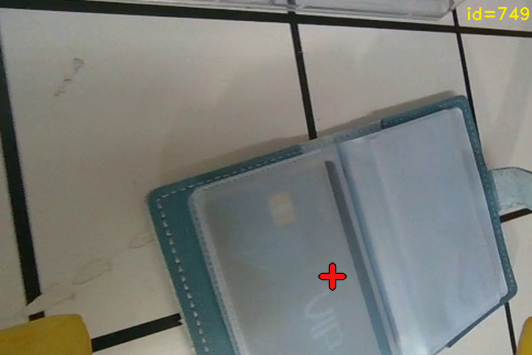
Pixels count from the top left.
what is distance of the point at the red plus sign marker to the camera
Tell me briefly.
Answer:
Around 15.8 cm.
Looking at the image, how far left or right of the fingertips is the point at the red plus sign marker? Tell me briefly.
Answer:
From here, 1.1 cm right.
